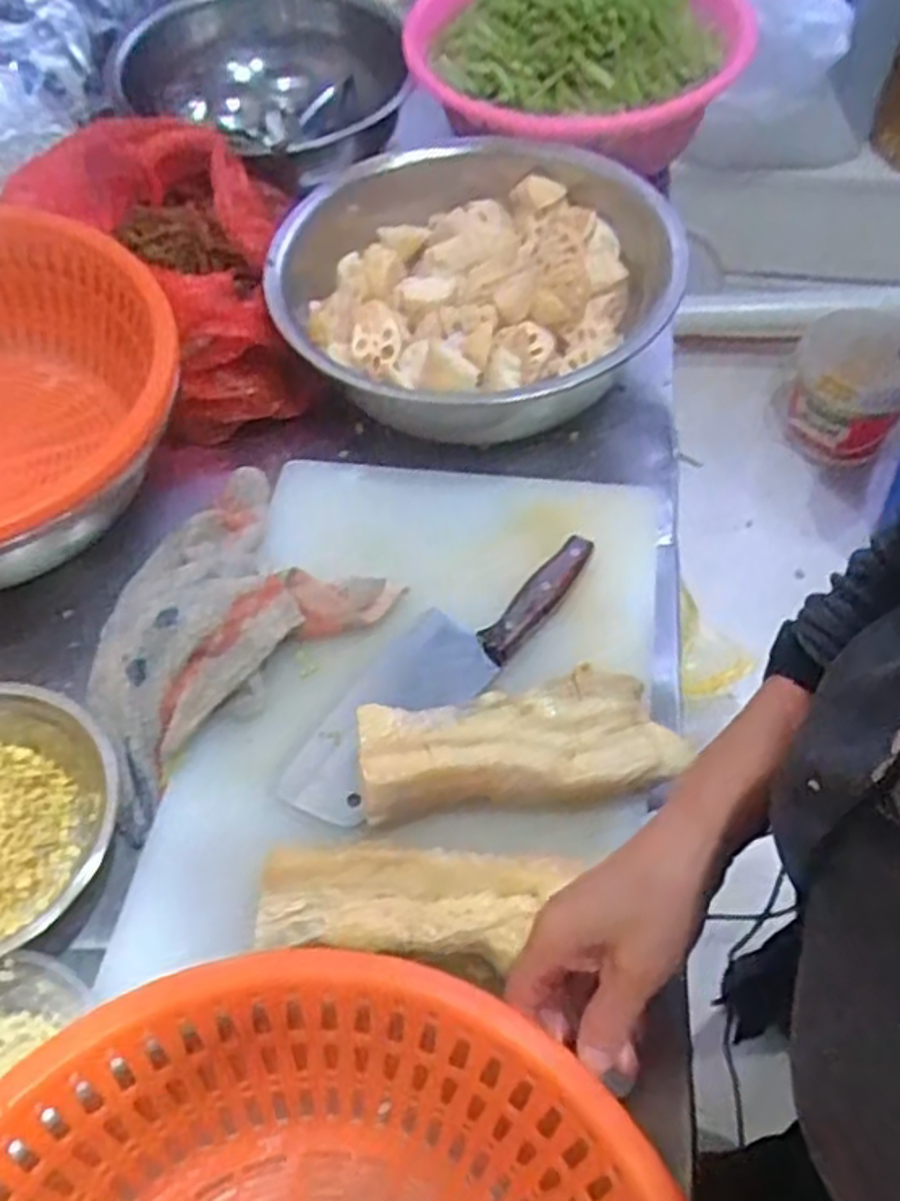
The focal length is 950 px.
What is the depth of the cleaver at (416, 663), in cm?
68.9
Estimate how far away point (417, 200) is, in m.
0.817
